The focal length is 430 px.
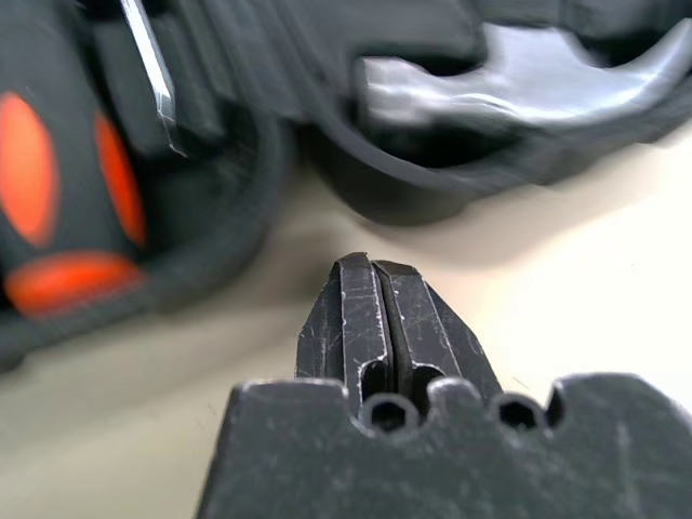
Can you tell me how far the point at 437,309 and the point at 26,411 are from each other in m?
0.087

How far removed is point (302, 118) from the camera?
3.77 inches

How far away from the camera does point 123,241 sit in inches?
3.45

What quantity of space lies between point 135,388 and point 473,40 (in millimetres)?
121

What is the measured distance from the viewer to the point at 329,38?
109 millimetres

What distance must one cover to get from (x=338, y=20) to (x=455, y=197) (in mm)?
58

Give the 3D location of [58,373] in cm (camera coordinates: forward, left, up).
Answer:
(9.2, 6.3, -2.6)

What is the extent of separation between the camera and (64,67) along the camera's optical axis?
0.097 m

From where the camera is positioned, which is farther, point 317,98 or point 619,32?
point 619,32

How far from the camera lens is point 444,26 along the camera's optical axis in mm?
117

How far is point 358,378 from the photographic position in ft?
0.200

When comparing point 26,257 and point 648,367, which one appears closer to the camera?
point 26,257

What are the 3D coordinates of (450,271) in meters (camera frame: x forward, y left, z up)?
(0.110, -0.026, -0.004)

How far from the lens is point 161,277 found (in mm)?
77

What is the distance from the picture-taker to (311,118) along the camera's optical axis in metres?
0.096

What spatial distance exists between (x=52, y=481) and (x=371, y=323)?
73mm

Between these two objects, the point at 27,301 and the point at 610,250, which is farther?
the point at 610,250

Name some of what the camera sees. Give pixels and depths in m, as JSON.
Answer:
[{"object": "hammer", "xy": [518, 85], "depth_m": 0.112}]
